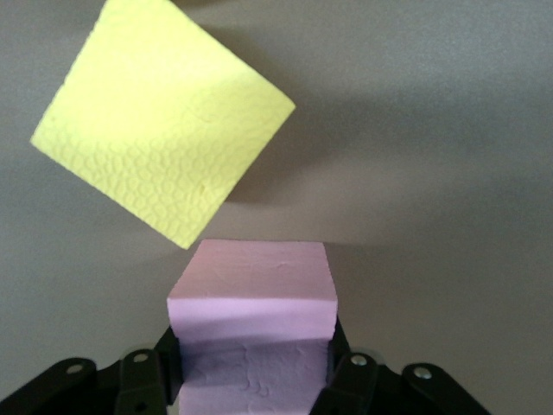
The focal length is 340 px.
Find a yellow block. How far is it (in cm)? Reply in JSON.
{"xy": [160, 118], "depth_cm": 9.9}
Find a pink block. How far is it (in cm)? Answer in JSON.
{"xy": [252, 304], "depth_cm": 12.2}
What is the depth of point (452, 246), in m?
0.177
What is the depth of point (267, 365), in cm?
12.8
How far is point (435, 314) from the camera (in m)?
0.189
